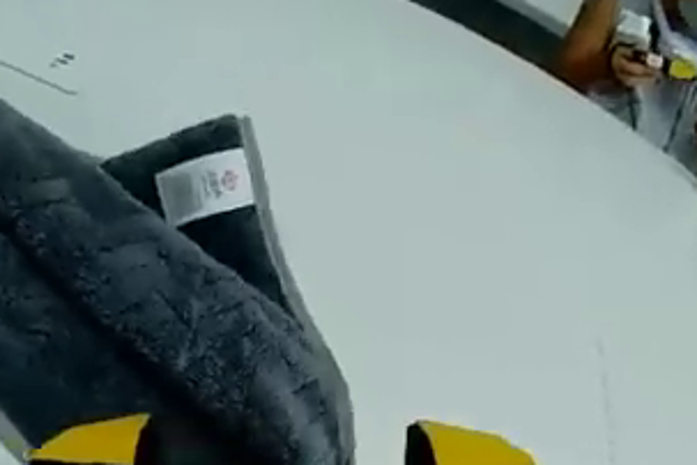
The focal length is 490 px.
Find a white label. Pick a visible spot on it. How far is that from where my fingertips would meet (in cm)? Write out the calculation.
Where the fingertips would meet: at (324, 388), depth ~ 12.8 cm
White label: at (205, 187), depth ~ 25.3 cm
Forward = object depth - fingertip depth = 25.3 - 12.8 = 12.5 cm
Right of the fingertips ~ -5.2 cm
Down from the fingertips ~ -5.7 cm
Total distance = sqrt(forward**2 + right**2 + down**2) = sqrt(12.5**2 + (-5.2)**2 + (-5.7)**2) = 14.7 cm
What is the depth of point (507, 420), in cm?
24.1
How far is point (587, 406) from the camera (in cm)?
26.0
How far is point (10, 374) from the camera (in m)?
0.175
